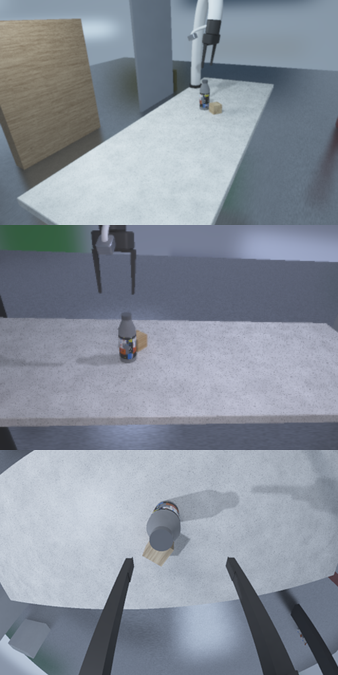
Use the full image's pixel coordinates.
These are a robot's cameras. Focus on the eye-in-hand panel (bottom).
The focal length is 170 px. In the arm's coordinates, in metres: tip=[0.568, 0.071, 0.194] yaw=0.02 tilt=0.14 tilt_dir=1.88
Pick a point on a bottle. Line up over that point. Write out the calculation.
Bottle: pixel (163, 521)
Going straight down, the gripper lands at: (178, 526)
Offset right in the image ≈ -0.022 m
Offset up in the image ≈ 0.010 m
Image right, in the arm's axes = (cos(yaw), sin(yaw)) = (cos(0.02), sin(0.02)) = (1.000, 0.020)
Image up, in the arm's axes = (-sin(yaw), cos(yaw)) = (-0.020, 1.000)
Move = offset right × image right + offset up × image up = -0.022 × (1.000, 0.020) + 0.010 × (-0.020, 1.000) = (-0.022, 0.010) m
Goal = tip + move = (0.568, 0.071) + (-0.022, 0.010) = (0.546, 0.081) m
Length of the move = √((-0.022)² + 0.010²) = 0.024 m
Lined up before moving (within 0.02 m)? 0.024 ≥ 0.02, so no
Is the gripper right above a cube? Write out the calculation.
Cube: pixel (156, 555)
Going straight down, the gripper lands at: (178, 526)
Offset right in the image ≈ -0.041 m
Offset up in the image ≈ -0.084 m
Image right, in the arm's axes = (cos(yaw), sin(yaw)) = (cos(0.02), sin(0.02)) = (1.000, 0.020)
Image up, in the arm's axes = (-sin(yaw), cos(yaw)) = (-0.020, 1.000)
Move = offset right × image right + offset up × image up = -0.041 × (1.000, 0.020) + (-0.084) × (-0.020, 1.000) = (-0.039, -0.085) m
Goal = tip + move = (0.568, 0.071) + (-0.039, -0.085) = (0.529, -0.014) m
Length of the move = √((-0.039)² + (-0.085)²) = 0.094 m
Lined up (within 0.02 m)? 0.094 ≥ 0.02, so no
